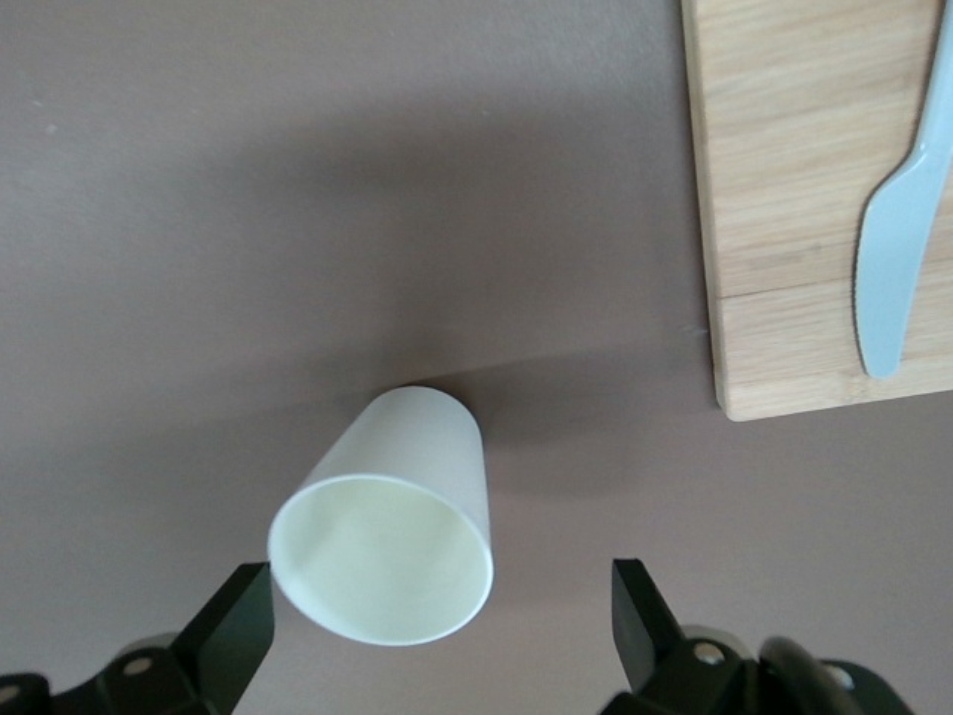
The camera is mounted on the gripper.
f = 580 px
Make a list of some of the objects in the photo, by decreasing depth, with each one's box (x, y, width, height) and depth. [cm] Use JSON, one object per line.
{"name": "white cup", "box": [268, 387, 225, 258], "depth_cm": 22.3}
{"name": "light blue knife", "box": [855, 1, 98, 377], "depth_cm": 19.8}
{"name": "wooden cutting board", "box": [683, 0, 270, 420], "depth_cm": 19.0}

